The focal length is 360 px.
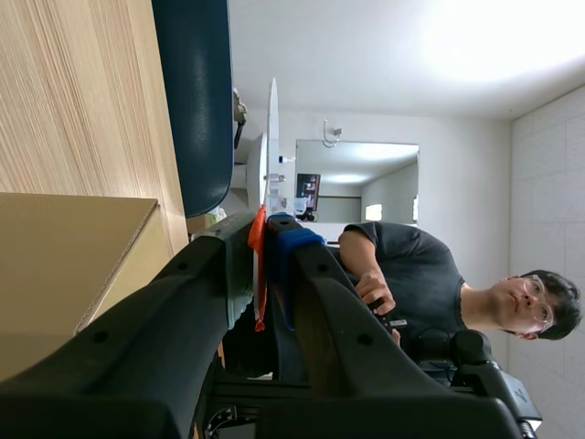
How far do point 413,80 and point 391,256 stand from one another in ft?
4.680

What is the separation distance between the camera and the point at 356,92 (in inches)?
89.80

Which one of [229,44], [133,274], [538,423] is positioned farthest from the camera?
[538,423]

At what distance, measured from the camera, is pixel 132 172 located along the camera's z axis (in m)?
0.394

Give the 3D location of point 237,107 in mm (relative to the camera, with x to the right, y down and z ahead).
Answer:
(-380, -686, 2232)

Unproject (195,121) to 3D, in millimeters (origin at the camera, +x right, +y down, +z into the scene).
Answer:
(-158, -148, 549)

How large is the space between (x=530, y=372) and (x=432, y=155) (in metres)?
1.565

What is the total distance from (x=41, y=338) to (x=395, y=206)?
112.84 inches

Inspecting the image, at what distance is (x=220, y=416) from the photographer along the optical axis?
0.812 meters

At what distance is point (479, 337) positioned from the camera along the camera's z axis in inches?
37.40

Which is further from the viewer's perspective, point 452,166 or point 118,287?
point 452,166

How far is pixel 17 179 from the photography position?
230 mm

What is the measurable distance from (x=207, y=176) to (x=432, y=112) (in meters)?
2.295

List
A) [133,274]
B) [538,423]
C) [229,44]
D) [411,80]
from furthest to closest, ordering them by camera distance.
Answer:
[411,80] → [538,423] → [229,44] → [133,274]

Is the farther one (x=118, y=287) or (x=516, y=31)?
(x=516, y=31)

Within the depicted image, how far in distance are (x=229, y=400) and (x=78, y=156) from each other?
0.701m

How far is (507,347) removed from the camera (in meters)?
2.478

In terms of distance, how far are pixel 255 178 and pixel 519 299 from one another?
1662 mm

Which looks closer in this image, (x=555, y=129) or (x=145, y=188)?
(x=145, y=188)

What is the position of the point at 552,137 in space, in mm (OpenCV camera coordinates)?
(1570, -492, 2180)

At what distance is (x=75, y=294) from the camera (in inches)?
5.87

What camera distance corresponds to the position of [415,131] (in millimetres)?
2572

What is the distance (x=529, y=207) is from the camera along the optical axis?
2.340m
